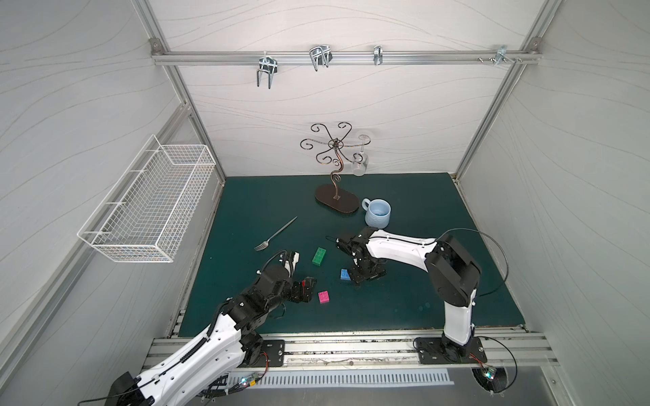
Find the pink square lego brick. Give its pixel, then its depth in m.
(323, 296), 0.849 m
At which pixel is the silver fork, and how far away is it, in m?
(263, 246), 0.975 m
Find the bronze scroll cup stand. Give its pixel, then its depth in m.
(332, 198), 1.131 m
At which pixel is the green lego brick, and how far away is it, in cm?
(318, 259), 94.3 cm
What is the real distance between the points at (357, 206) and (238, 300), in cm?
65.1
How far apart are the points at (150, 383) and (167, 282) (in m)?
0.47
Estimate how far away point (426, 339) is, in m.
0.78
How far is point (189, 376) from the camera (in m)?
0.47
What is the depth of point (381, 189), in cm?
118.9
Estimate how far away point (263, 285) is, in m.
0.61
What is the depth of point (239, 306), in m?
0.58
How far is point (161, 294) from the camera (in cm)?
80.9
